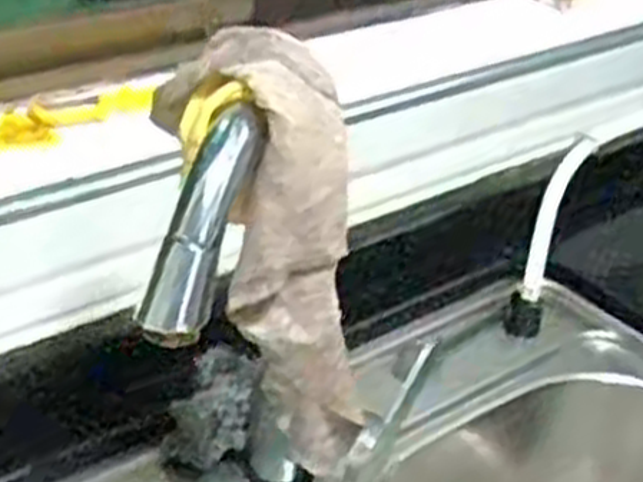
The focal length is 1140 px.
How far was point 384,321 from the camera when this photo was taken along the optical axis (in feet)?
2.882

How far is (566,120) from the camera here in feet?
3.313

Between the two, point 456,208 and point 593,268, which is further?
point 593,268

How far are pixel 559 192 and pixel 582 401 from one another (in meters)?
0.205

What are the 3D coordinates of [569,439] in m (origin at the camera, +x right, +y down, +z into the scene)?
(0.200, 0.161, 0.924)

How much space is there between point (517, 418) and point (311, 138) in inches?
18.66

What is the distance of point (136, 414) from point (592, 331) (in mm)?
383

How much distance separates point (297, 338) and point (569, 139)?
0.533m

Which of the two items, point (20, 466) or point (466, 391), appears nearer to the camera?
point (20, 466)

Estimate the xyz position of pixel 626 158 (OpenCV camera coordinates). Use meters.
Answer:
(0.285, -0.078, 1.065)

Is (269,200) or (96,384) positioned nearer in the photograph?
(269,200)

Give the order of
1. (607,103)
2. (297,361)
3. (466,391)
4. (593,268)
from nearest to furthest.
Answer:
(297,361) < (466,391) < (607,103) < (593,268)

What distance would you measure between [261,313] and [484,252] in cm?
42.9

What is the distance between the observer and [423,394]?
86.1cm

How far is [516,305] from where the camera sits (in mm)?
922

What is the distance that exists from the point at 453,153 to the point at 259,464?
0.346 m

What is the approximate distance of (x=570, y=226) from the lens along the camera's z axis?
1.095 meters

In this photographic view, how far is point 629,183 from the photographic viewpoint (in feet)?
3.521

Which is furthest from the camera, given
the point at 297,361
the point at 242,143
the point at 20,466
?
the point at 20,466

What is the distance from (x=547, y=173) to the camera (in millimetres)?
1003

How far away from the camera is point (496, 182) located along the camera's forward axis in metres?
0.974

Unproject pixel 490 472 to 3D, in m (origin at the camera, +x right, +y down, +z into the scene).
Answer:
(0.141, 0.194, 0.956)

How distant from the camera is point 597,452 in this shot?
3.034 feet
